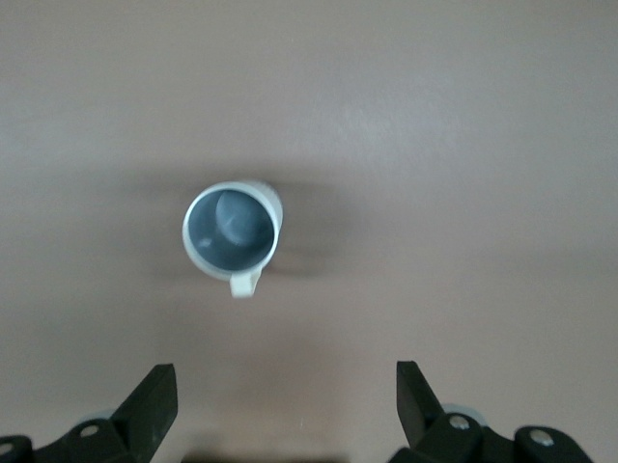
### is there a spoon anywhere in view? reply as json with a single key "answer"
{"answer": "no"}

### Would you say point (x=19, y=366) is behind point (x=107, y=23), depth-wise, from the camera's view?
yep

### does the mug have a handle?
yes, it does

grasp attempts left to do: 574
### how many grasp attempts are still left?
574 grasp attempts

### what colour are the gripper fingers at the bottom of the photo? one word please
black

